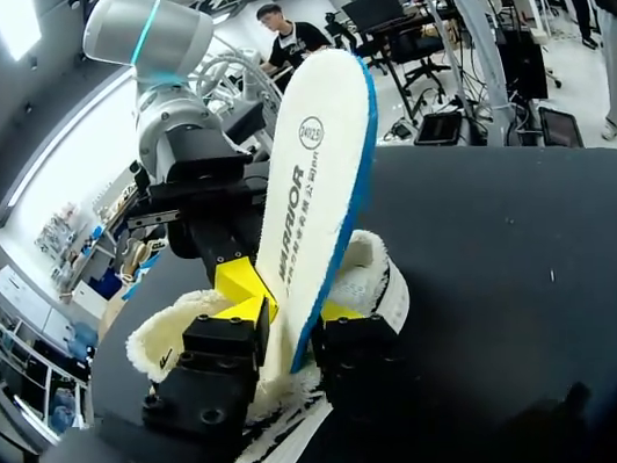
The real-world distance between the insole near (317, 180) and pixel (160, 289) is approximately 43.6 centimeters.
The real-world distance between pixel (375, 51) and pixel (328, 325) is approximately 361.9 centimeters.
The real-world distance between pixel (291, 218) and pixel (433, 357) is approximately 12.7 centimeters.
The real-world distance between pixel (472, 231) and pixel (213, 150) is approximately 21.9 centimeters.
